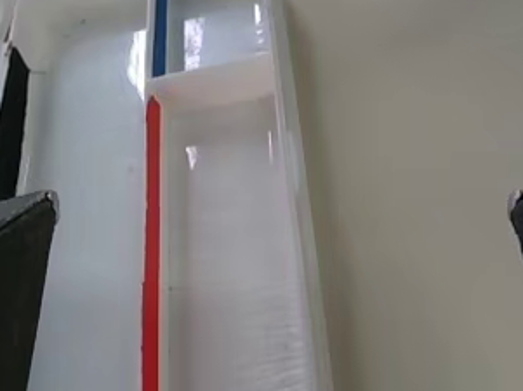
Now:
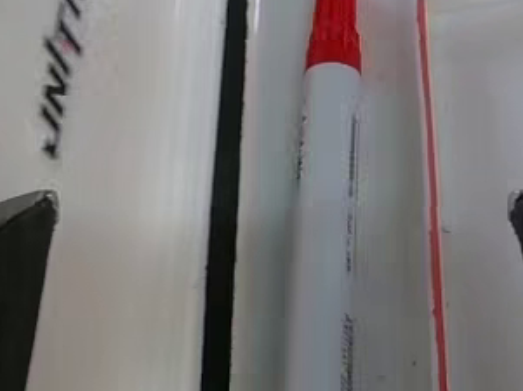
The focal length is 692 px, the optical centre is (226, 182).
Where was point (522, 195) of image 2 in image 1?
on the gripper
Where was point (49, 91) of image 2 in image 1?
moved
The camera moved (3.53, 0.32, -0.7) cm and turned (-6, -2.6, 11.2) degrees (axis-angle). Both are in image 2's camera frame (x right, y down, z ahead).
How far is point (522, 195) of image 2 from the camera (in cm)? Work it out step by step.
Match in image 1: it moves with the camera, so can't triangulate
Depth ~ 10.3 cm
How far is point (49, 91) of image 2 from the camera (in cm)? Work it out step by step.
Match in image 1: it moved, so can't triangulate
Depth ~ 12.2 cm
